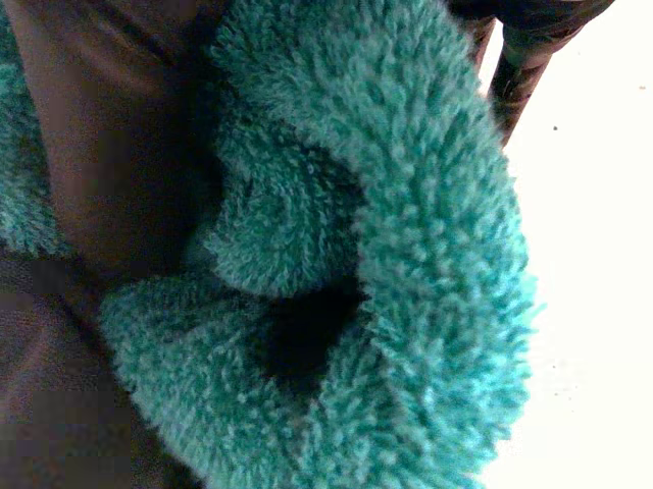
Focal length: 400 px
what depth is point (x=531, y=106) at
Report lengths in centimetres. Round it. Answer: 51 centimetres.
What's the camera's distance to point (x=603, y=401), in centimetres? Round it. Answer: 56 centimetres.
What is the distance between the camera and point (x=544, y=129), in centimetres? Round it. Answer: 51 centimetres.
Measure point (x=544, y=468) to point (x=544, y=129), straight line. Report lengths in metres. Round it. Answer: 0.48 metres.
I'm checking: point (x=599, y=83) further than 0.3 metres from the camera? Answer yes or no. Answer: Yes.
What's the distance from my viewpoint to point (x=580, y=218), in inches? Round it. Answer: 21 inches.
